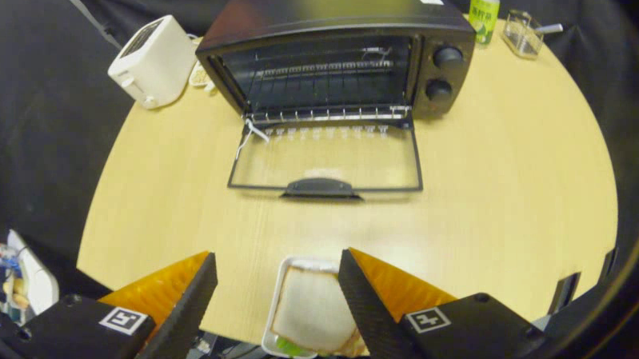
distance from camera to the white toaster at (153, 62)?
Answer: I'd estimate 14.1 in.
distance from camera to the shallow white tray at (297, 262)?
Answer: I'd estimate 11.8 in.
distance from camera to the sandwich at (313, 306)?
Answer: I'd estimate 10.7 in.
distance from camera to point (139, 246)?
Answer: I'd estimate 13.4 in.
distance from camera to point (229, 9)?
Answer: I'd estimate 10.8 in.
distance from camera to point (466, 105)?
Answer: I'd estimate 14.1 in.
